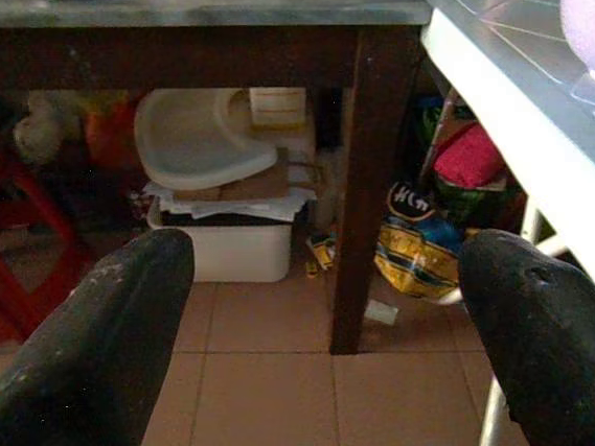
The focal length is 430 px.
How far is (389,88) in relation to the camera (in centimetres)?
50.0

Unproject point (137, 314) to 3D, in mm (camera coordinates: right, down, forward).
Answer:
(-26, 15, 71)

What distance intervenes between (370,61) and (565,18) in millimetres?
231

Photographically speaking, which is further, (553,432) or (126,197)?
(126,197)

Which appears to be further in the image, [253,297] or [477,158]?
[253,297]

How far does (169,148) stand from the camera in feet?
3.234

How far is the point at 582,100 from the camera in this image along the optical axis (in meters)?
0.259

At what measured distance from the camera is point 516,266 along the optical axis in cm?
8.1

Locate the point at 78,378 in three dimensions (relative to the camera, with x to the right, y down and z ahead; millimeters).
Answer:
(-30, 21, 58)

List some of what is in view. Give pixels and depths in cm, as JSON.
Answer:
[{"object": "white bin", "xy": [228, 245], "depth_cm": 97.7}, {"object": "lid", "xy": [198, 141], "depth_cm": 100.6}]

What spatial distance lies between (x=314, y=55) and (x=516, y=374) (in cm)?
46.1

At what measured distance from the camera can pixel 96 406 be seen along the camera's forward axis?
0.061m

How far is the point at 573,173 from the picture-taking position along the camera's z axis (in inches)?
8.71

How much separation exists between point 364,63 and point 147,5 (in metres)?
0.233

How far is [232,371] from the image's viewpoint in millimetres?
916

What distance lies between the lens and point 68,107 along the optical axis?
1077 mm

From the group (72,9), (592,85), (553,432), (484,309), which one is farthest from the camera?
(72,9)

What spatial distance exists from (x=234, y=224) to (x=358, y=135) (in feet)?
1.489
